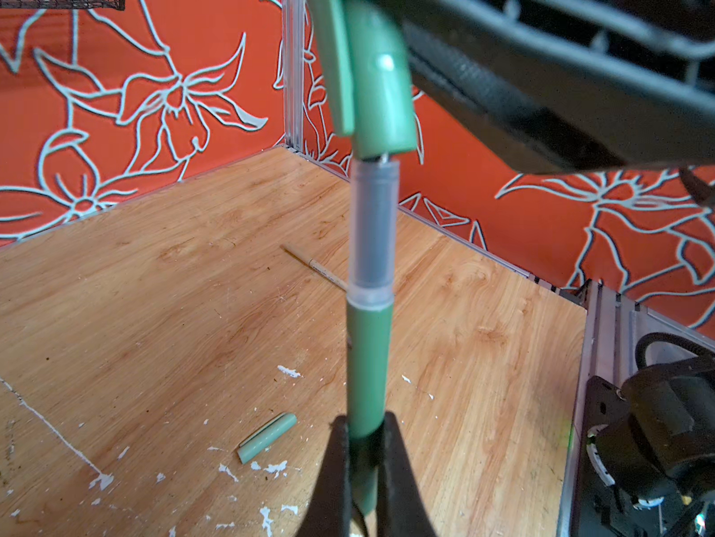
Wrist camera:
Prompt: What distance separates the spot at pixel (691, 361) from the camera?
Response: 9.9 in.

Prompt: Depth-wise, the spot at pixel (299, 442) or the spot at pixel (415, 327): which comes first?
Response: The spot at pixel (299, 442).

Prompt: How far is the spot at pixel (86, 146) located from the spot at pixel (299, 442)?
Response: 20.5 in.

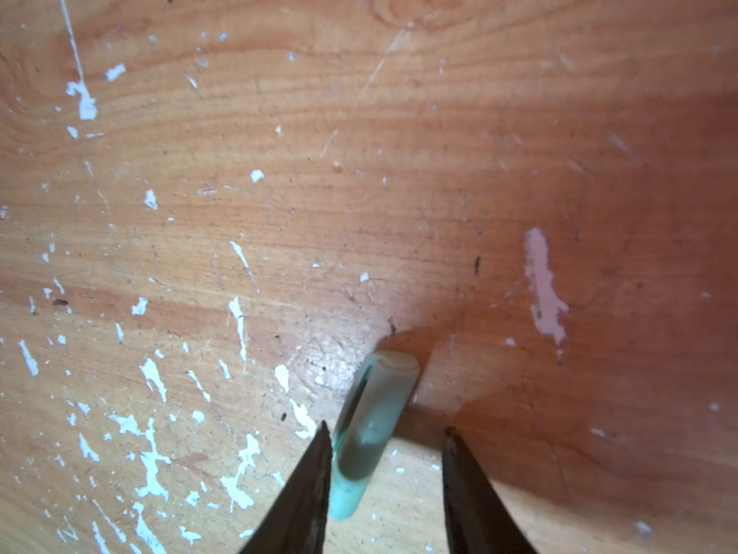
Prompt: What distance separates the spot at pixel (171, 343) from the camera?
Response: 5.3 in.

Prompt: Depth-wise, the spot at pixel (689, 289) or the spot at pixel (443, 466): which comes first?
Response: The spot at pixel (689, 289).

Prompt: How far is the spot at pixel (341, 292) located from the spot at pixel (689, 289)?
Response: 3.5 in.

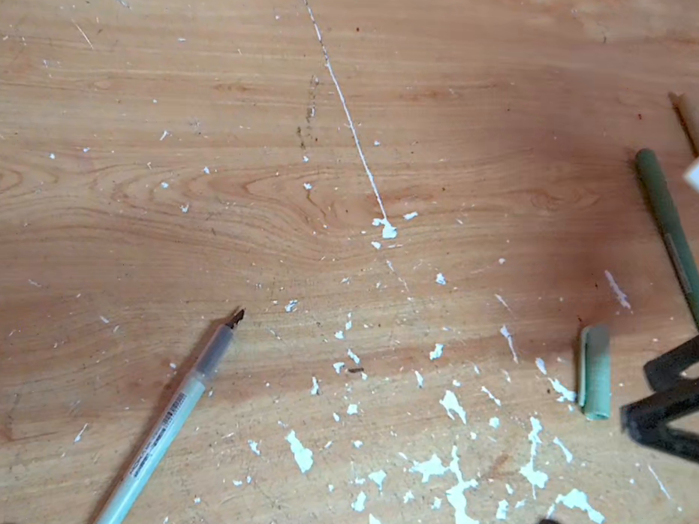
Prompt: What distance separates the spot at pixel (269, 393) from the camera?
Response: 10.6 in.

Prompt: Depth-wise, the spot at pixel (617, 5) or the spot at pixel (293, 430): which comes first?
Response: The spot at pixel (293, 430).

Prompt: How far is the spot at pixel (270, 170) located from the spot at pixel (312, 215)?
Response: 1.5 in.

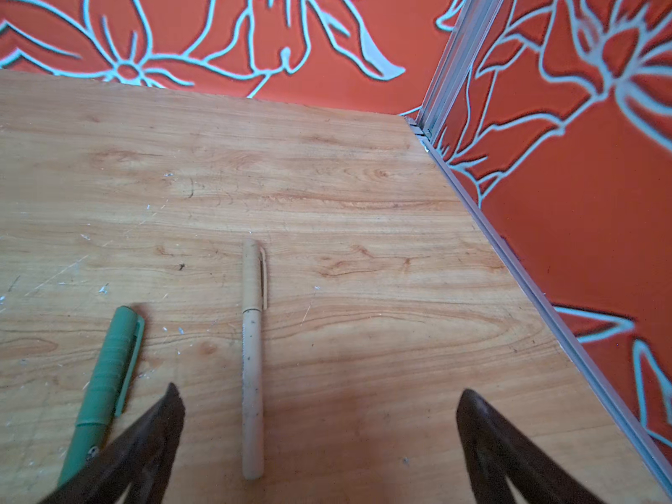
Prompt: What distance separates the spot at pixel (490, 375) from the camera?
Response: 8.0 in.

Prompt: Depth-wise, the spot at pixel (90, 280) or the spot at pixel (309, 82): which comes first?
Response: The spot at pixel (90, 280).

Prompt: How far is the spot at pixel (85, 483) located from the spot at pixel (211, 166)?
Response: 10.3 in.

